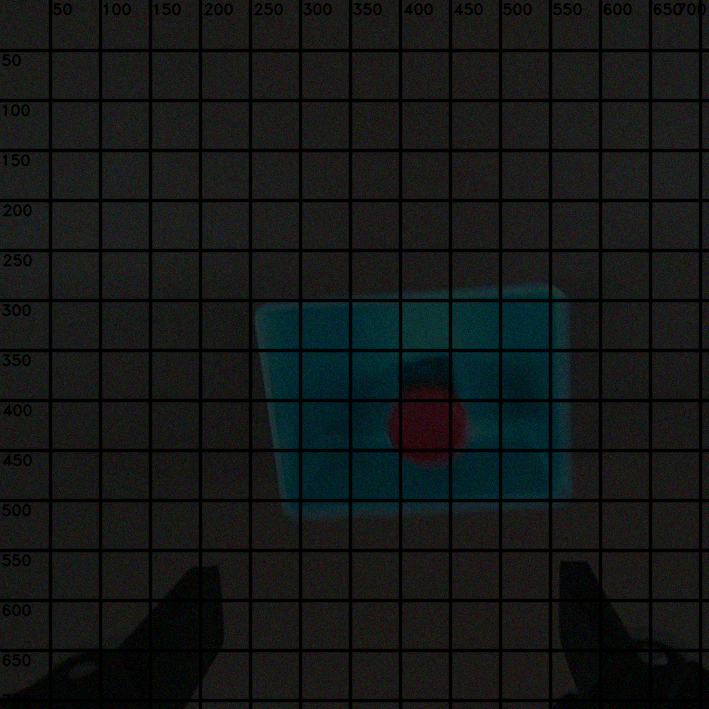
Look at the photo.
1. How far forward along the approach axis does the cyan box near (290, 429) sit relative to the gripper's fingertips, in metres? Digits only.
0.134
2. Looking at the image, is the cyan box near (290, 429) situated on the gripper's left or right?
left
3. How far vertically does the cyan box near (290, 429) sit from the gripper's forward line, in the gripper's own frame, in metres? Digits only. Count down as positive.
-0.015
